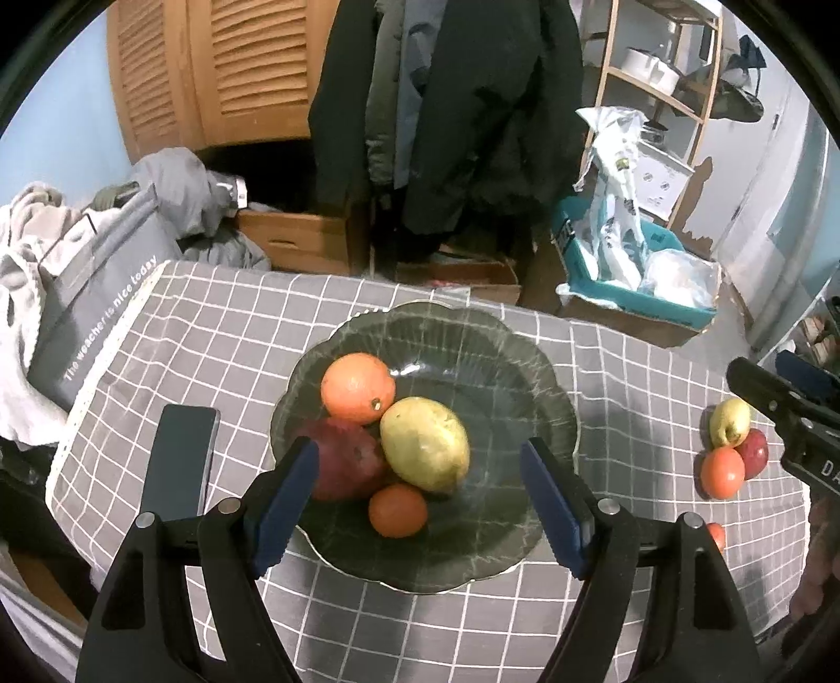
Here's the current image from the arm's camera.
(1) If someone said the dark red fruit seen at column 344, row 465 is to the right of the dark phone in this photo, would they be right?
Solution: Yes
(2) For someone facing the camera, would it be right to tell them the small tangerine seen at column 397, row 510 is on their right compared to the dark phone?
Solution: No
